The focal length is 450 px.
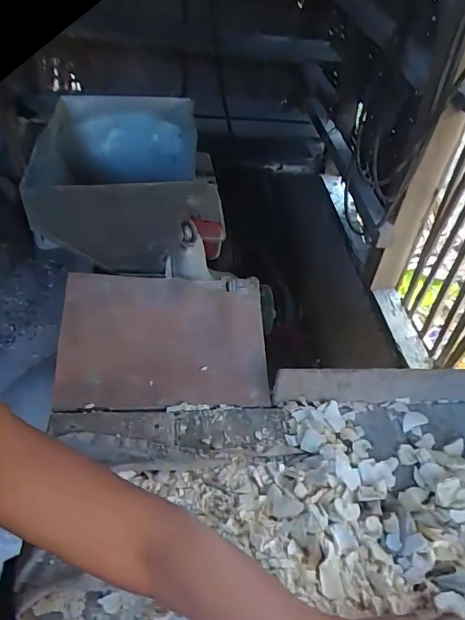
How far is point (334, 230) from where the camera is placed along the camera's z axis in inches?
68.27

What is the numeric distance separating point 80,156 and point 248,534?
65.5 centimetres

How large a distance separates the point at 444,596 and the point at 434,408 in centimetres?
28.7

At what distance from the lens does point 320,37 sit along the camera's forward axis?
5.886 ft

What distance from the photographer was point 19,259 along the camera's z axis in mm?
1787

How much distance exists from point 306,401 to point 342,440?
7.5cm

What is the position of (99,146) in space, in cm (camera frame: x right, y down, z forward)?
(-23.3, -28.5, 79.2)

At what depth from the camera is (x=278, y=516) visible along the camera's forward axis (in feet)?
1.818

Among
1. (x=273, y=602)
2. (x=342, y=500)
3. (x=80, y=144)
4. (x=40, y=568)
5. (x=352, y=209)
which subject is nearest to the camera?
(x=273, y=602)

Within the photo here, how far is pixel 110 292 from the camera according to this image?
70.3 centimetres

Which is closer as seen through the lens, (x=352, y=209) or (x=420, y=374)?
(x=420, y=374)

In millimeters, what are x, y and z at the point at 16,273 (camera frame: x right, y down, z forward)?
(-866, -144, 1814)

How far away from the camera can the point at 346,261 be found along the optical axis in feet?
5.704

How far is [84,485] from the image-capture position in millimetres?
326

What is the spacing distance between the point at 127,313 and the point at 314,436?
332mm

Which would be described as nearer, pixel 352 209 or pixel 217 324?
pixel 217 324

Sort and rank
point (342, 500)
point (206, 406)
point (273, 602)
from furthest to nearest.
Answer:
1. point (206, 406)
2. point (342, 500)
3. point (273, 602)

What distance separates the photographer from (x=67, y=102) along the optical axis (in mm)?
712

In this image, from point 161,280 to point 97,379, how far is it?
185 mm

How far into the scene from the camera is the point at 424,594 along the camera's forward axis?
509mm

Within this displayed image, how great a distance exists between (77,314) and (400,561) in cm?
54.2

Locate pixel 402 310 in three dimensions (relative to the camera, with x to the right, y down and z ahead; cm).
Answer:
(52.7, 0.3, 140.4)

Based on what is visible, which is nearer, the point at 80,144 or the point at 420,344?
the point at 80,144
